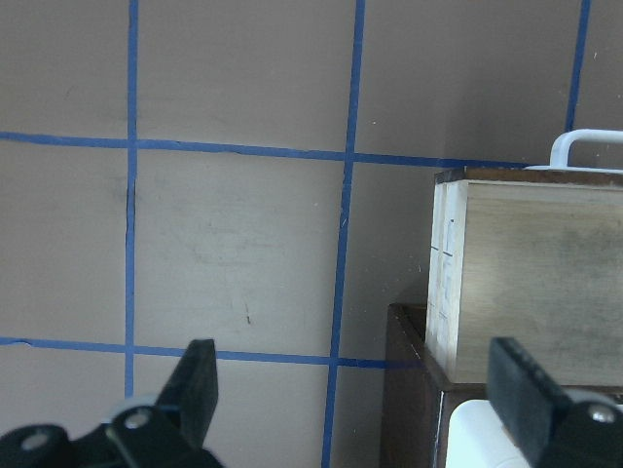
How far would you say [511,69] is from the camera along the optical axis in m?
0.495

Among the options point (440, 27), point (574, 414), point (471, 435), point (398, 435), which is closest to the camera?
point (574, 414)

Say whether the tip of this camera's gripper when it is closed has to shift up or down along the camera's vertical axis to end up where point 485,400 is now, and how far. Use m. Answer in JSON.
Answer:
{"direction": "down", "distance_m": 0.078}

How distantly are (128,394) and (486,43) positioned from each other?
22.43 inches

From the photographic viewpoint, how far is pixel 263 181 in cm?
50.8

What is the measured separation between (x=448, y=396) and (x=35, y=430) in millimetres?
279

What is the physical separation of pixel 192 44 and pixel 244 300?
0.944 feet

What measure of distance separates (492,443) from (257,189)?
0.342 meters

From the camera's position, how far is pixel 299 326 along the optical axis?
0.530m

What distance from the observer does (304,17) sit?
0.486 meters

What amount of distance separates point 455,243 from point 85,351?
441 mm

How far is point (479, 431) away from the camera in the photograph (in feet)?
0.937

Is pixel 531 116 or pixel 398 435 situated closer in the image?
pixel 398 435

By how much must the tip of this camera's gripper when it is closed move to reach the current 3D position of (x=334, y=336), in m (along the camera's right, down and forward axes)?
(0.006, 0.083, 0.373)

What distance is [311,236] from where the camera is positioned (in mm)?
517

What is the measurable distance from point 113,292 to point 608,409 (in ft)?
1.714

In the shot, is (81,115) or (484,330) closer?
(484,330)

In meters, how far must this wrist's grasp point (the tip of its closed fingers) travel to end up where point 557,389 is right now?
0.068

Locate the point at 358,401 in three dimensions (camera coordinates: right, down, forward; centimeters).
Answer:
(4.7, 20.1, 54.3)

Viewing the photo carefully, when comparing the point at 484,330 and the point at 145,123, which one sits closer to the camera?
the point at 484,330

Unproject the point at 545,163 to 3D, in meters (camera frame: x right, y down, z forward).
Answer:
(0.253, -0.078, 0.509)

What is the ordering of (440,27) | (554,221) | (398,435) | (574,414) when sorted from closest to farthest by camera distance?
(574,414) < (554,221) < (398,435) < (440,27)

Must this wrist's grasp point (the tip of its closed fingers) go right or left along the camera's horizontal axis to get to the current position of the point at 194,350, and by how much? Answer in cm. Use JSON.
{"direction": "left", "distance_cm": 4.9}

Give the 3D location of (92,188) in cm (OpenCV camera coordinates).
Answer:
(-25.3, -4.9, 50.7)

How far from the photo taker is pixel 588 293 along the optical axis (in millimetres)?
397

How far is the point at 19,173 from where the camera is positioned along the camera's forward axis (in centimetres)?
50.4

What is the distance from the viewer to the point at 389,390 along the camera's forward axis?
501 mm
